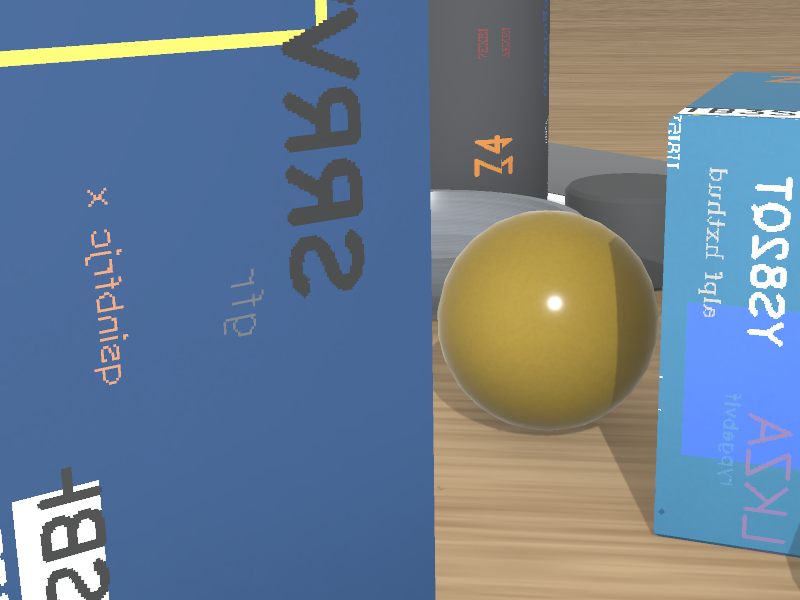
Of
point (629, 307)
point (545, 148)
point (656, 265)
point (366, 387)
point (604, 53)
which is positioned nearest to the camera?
point (366, 387)

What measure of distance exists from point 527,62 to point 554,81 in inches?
16.68

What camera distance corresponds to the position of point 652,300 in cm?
25.3

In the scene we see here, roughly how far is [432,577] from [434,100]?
0.224 m

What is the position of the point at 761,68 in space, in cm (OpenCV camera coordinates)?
(22.9, -14.7, 85.1)

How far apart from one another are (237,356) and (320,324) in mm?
12

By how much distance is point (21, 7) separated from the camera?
0.137 m

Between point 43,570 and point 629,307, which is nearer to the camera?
point 43,570

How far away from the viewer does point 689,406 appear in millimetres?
210

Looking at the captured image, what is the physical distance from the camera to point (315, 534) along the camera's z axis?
0.173 metres

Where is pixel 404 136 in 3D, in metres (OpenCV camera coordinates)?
(0.001, -0.020, 0.167)

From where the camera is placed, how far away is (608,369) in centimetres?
24.5

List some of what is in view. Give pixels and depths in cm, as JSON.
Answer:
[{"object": "ball", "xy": [548, 320], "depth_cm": 24.1}]

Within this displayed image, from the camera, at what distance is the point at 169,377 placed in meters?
0.156

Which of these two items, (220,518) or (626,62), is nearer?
(220,518)

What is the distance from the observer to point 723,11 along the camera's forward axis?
1324 mm

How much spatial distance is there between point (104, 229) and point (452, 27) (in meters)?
0.248

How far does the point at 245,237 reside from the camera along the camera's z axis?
0.516 ft
